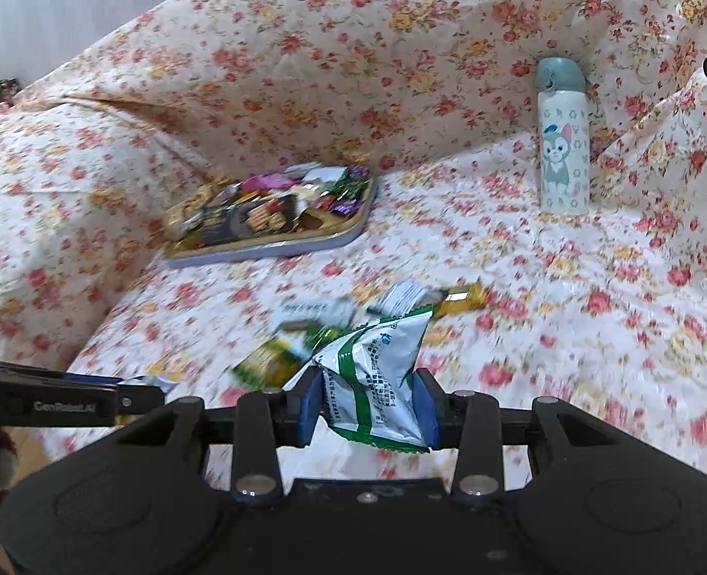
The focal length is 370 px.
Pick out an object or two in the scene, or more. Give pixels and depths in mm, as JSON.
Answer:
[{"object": "cartoon-printed bottle", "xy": [564, 153], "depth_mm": 376}, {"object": "tray", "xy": [269, 250], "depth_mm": 463}, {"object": "loose snacks", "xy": [310, 332], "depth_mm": 331}]

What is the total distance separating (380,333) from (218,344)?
0.29 meters

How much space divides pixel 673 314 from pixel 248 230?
479mm

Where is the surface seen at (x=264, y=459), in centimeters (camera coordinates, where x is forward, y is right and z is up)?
(6.4, -1.7, -3.2)

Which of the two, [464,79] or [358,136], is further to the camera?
[358,136]

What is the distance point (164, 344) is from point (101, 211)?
0.26 m

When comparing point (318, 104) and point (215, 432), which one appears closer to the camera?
point (215, 432)

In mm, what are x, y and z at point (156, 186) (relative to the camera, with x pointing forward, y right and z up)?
(561, -332, 168)

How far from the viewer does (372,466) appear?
9.32 inches

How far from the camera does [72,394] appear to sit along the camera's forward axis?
13.7 centimetres

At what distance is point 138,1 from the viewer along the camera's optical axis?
0.43 metres

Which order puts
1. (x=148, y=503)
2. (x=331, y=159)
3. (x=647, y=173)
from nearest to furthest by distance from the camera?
(x=148, y=503), (x=647, y=173), (x=331, y=159)

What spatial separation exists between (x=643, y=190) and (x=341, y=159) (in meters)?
0.44

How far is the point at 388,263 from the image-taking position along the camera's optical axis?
1.351 feet

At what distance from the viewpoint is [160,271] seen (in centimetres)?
52.7

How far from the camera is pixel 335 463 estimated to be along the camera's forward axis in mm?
245

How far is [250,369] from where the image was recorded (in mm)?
303

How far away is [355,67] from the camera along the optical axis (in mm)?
438
